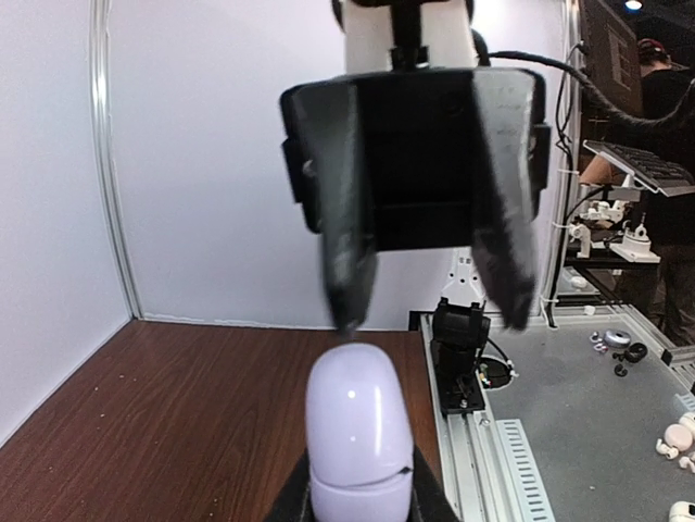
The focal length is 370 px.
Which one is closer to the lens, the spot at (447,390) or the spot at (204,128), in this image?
the spot at (447,390)
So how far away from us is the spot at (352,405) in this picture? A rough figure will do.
about 64mm
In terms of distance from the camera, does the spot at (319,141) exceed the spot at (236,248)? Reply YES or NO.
NO
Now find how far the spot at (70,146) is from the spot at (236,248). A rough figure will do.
about 457mm
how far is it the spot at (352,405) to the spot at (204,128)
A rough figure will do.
about 764mm
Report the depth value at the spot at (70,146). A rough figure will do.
about 592mm
